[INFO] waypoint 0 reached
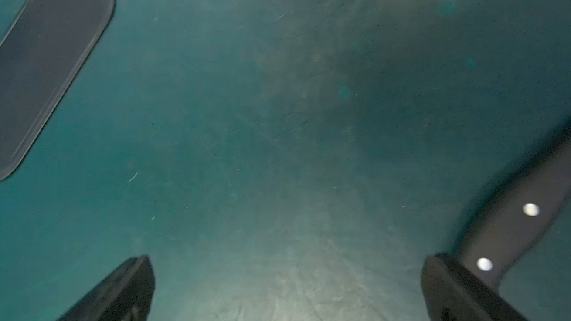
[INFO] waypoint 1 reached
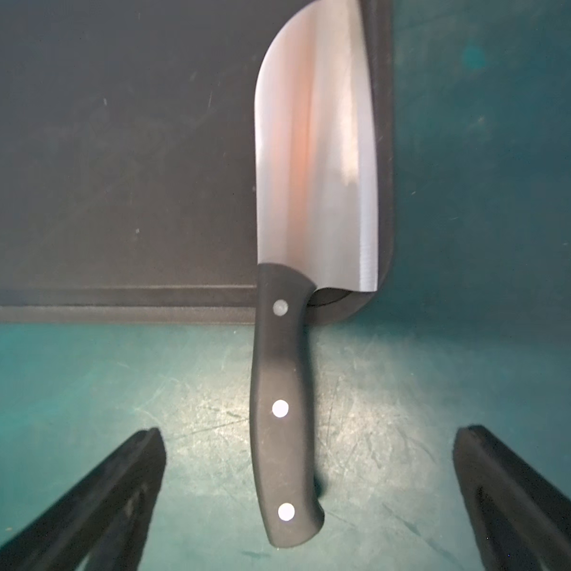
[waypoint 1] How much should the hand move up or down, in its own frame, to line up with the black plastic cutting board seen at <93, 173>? Up by 2.2 inches
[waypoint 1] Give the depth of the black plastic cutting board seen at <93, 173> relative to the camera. 7.7 inches
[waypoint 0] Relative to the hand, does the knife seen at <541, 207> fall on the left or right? Right
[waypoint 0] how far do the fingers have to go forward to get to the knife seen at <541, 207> 3.9 inches
